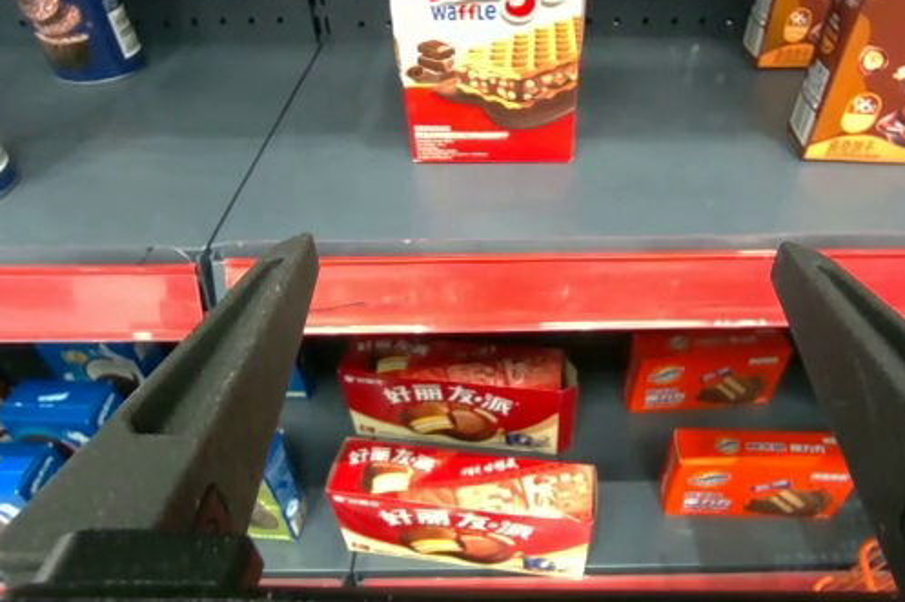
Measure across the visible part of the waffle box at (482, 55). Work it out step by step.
Physical size ≈ 10.8 cm
Opposite edges: (397, 55), (579, 55)
Size in the image = 579 − 397 = 182 px
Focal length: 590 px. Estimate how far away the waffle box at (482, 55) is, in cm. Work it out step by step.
Depth = focal length × physical size / size in the image = 590 × 10.8 / 182 = 35.0 cm
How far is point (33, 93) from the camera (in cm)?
45.3
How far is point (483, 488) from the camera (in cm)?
53.8
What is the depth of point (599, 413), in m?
0.709
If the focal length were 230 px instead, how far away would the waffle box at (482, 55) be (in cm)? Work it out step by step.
Depth = focal length × physical size / size in the image = 230 × 10.8 / 182 = 13.6 cm
